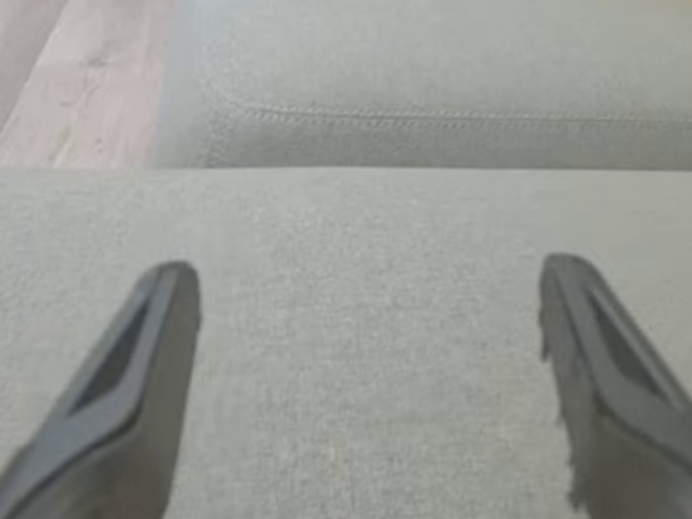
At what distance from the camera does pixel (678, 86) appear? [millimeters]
679 mm
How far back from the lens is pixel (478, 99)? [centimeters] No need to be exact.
64 cm
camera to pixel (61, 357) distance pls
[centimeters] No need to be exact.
31 cm
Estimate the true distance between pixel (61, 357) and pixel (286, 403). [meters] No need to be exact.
0.08 m
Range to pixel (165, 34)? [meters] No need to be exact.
1.72 m
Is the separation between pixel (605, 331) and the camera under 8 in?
Yep
